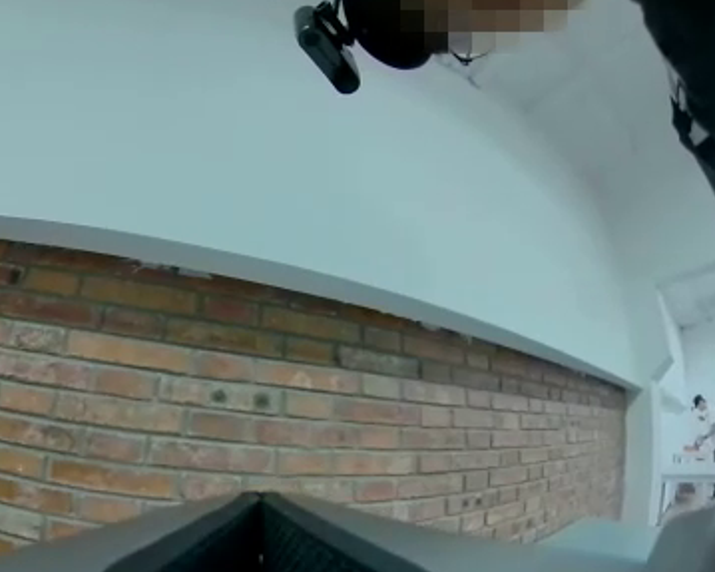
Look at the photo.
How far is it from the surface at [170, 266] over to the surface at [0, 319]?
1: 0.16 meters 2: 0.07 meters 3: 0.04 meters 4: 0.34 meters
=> 4
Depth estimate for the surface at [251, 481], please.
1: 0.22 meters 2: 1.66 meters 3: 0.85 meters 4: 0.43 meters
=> 4
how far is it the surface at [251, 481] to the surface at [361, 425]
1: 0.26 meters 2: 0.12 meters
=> 1
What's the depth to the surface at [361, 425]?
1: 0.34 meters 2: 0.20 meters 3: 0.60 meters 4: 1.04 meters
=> 3
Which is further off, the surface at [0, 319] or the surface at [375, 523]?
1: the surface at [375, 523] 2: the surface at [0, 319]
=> 2
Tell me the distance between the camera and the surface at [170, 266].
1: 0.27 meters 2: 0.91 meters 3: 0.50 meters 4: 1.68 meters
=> 3
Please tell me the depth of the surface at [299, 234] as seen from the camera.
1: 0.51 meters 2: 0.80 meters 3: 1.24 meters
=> 1
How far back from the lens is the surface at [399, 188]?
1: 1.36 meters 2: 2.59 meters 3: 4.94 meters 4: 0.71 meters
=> 4
